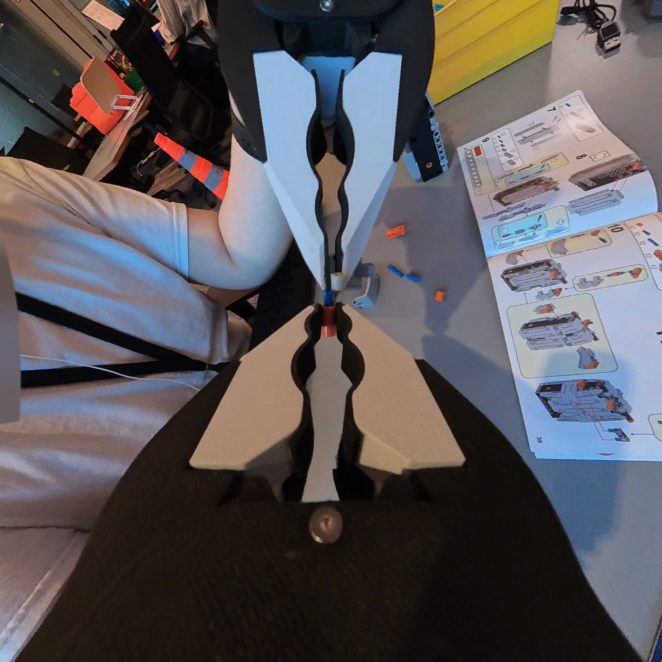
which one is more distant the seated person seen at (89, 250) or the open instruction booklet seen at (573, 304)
the seated person
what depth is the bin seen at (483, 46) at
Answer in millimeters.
348mm
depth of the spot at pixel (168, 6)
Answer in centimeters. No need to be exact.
219cm
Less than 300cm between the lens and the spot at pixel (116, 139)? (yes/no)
yes
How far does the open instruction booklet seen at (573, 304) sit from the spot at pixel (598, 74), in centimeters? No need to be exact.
28cm
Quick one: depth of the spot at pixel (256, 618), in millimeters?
40mm
